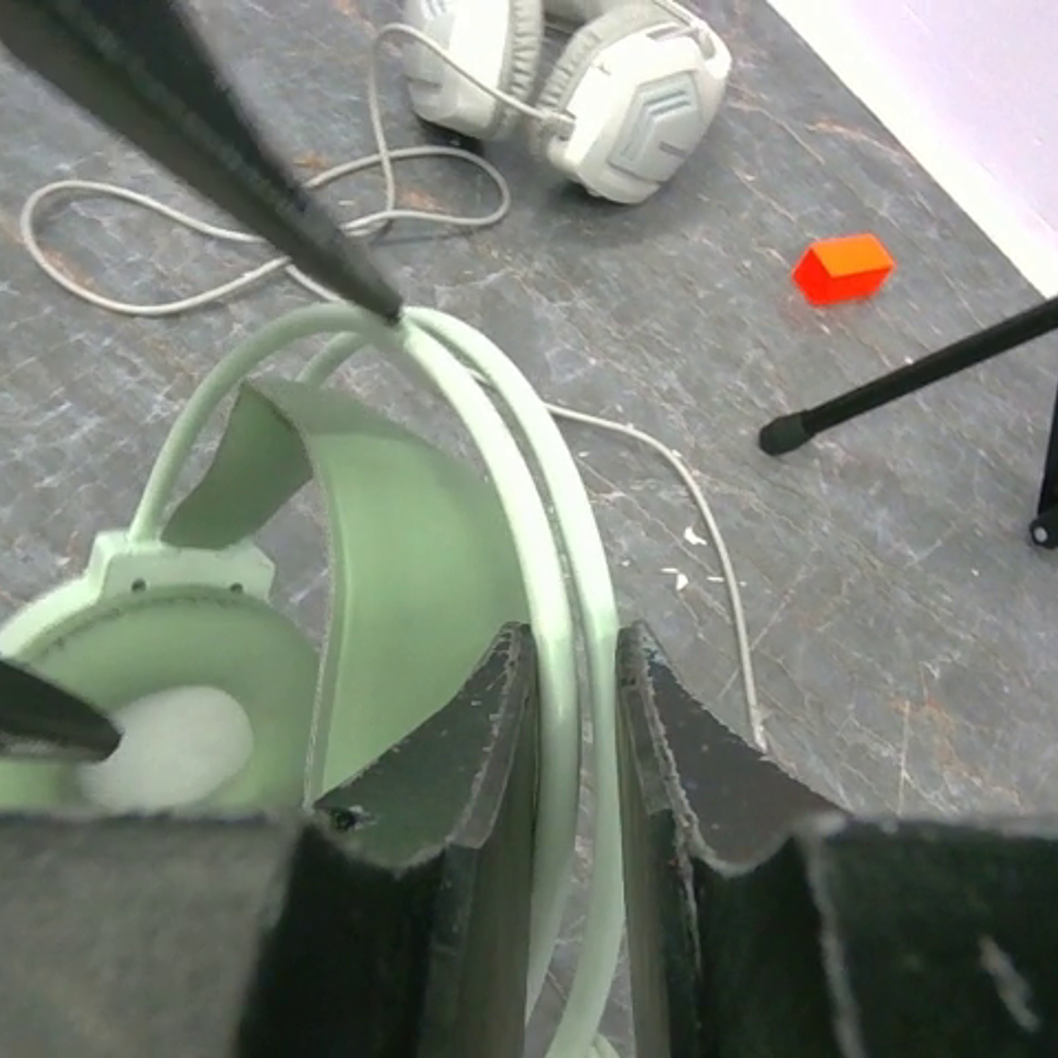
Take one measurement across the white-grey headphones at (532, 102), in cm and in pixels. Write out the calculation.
True size ≈ 16.2 cm
Endpoints: (413, 102), (719, 102)
Size in the image = 719 − 413 = 306 px
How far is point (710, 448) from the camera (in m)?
0.472
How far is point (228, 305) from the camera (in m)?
0.430
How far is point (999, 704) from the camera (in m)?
0.446
